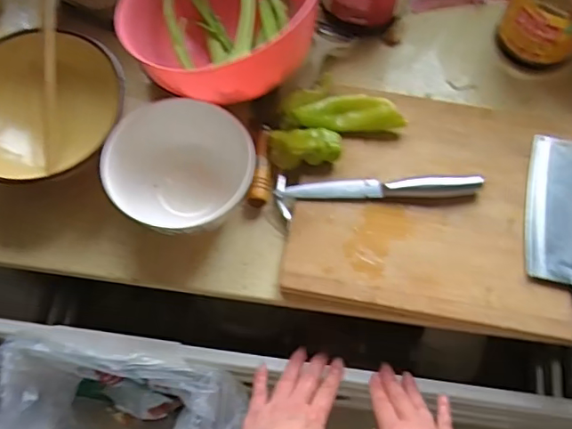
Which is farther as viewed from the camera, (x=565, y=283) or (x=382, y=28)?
(x=382, y=28)

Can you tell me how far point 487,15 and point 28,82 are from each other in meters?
0.543

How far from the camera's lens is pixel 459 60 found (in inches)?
25.49

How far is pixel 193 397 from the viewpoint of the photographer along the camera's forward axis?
559mm

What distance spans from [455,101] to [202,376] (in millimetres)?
423

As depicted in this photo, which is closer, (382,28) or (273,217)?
(273,217)

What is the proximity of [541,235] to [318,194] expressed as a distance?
231 millimetres

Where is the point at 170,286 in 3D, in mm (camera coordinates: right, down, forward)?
(-120, 75, 563)

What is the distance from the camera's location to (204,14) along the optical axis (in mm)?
622

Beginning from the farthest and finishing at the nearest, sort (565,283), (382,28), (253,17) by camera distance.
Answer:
(382,28)
(253,17)
(565,283)

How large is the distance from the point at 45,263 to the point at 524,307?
0.492m

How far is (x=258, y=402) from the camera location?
0.527m

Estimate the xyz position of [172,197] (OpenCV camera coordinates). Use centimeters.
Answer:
(-11.9, -1.8, 56.8)

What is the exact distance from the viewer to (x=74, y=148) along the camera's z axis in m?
0.606

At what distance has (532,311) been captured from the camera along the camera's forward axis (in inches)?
20.54

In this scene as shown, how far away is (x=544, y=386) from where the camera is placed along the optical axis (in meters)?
0.741

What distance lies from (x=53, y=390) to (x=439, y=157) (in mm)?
506

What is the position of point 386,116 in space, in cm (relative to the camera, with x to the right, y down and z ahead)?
(10.9, -10.6, 58.1)

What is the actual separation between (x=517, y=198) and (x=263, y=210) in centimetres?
26.9

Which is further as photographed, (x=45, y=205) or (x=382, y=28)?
(x=382, y=28)

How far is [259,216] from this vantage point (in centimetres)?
58.5

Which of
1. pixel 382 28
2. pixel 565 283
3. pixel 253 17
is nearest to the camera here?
pixel 565 283

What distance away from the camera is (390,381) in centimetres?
54.6
